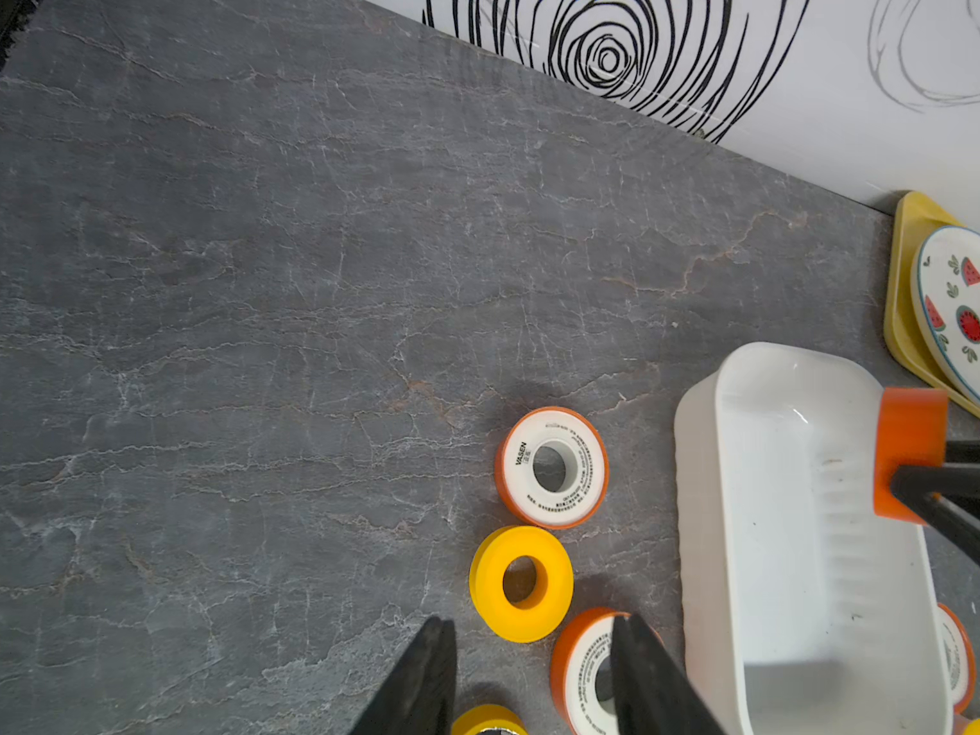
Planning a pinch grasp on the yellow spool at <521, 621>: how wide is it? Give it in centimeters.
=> 6.0 centimeters
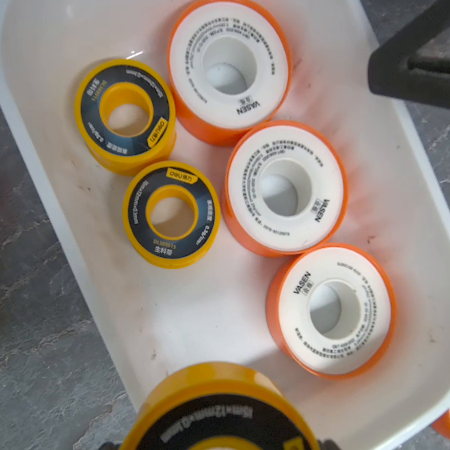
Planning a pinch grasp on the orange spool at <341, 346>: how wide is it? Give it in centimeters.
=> 7.5 centimeters
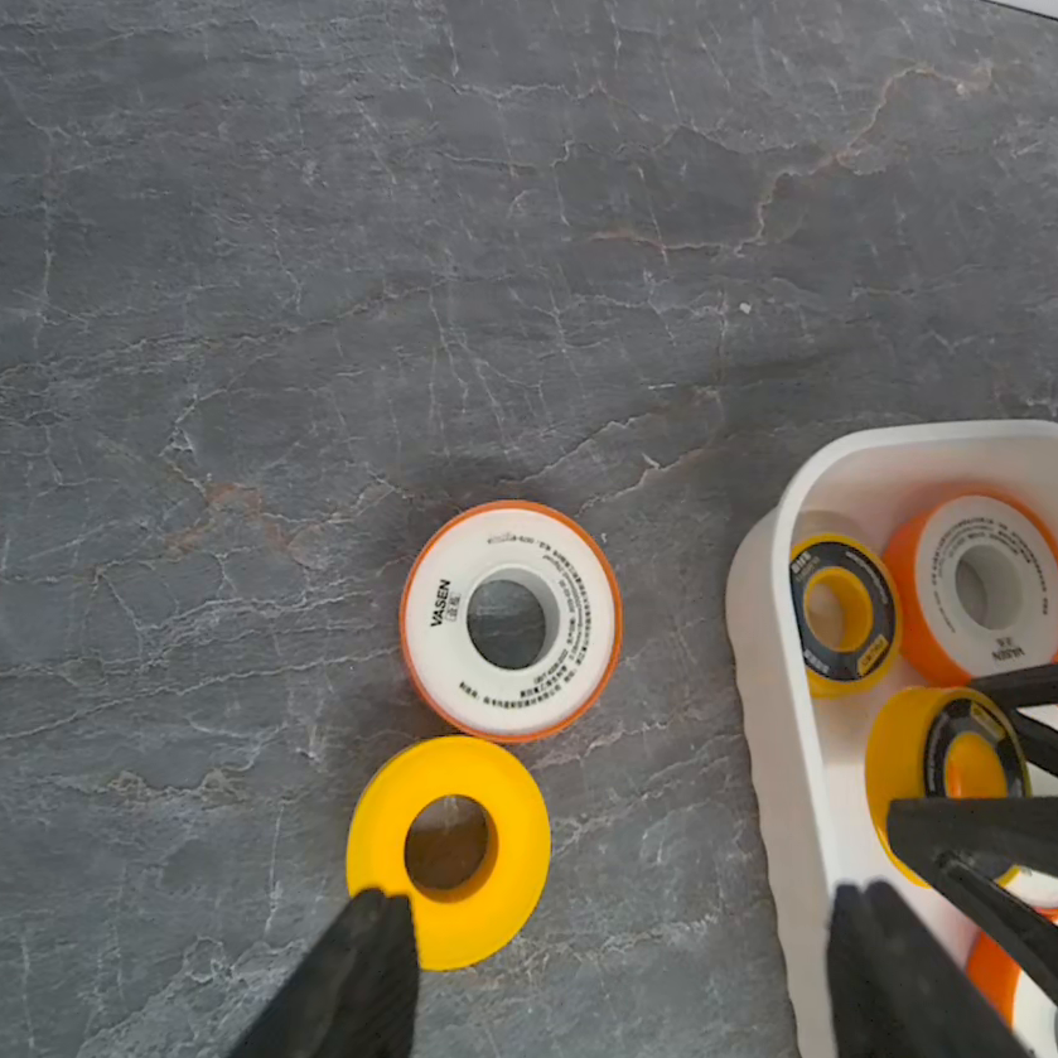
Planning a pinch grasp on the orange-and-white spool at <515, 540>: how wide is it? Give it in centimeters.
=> 7.0 centimeters
